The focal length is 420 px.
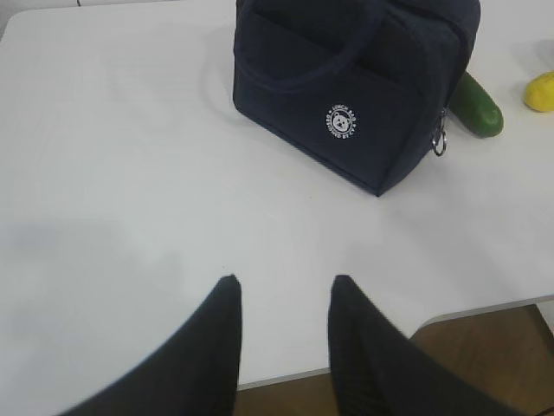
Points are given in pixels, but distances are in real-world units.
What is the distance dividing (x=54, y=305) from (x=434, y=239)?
0.351m

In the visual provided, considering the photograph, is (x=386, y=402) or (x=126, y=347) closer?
(x=386, y=402)

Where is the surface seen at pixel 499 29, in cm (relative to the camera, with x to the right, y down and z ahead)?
(34.2, -25.3, 66.0)

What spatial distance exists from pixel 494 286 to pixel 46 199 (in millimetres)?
438

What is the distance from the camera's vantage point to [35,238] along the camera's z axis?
1.325 ft

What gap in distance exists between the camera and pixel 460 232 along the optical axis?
425mm

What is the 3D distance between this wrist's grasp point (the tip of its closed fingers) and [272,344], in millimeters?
247

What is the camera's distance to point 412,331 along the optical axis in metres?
0.362

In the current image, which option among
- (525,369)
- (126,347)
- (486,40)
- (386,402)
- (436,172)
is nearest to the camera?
(386,402)

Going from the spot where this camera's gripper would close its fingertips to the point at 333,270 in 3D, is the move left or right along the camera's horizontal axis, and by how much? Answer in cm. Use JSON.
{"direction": "right", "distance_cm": 4.9}

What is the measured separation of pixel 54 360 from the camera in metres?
0.337

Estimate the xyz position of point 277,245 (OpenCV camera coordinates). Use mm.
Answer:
(0, 50, 408)

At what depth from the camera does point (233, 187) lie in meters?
0.451

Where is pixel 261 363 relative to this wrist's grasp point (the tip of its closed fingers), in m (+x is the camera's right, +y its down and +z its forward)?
(-0.015, 0.100, 0.221)

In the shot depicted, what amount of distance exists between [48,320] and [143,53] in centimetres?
37.6

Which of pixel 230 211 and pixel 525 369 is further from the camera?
pixel 525 369

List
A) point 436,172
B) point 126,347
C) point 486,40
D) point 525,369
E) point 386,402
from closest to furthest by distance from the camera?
1. point 386,402
2. point 126,347
3. point 436,172
4. point 486,40
5. point 525,369

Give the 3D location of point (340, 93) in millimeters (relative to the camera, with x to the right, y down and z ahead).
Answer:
(58, -92, 390)

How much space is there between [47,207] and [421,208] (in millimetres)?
378

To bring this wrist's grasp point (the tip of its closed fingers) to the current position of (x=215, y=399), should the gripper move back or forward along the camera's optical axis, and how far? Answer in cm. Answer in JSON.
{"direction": "back", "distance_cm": 4.1}

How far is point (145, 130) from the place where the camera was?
0.497 m

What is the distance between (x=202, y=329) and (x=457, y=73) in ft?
1.185

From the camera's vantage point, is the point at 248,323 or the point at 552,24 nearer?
the point at 248,323

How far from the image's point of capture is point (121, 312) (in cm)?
36.3

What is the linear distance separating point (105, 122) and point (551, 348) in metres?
1.158

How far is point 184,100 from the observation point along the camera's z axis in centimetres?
53.2

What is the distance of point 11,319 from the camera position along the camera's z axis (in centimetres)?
35.5
